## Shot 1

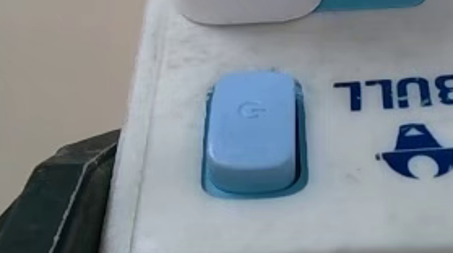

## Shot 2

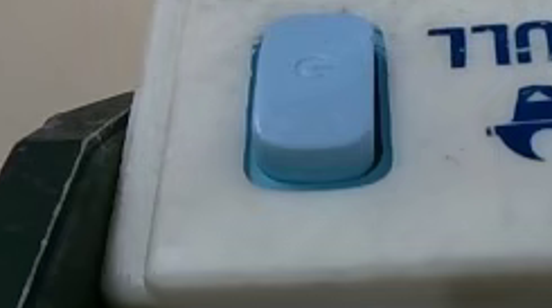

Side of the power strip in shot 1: right.
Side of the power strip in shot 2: right.
